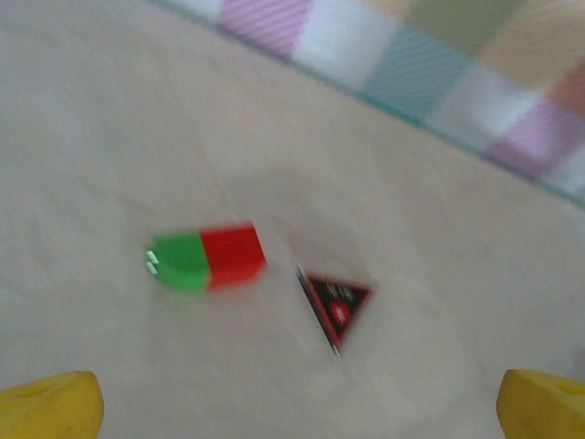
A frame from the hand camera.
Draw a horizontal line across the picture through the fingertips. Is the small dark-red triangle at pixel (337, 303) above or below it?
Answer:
above
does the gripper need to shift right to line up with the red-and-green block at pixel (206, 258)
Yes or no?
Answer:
no
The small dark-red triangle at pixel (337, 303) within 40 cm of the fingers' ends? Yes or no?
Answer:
yes
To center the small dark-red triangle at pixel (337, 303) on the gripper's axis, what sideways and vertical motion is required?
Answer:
0.031 m right / 0.098 m down
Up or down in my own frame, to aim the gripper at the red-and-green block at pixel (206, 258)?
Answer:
down
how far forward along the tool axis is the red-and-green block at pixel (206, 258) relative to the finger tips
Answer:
0.154 m
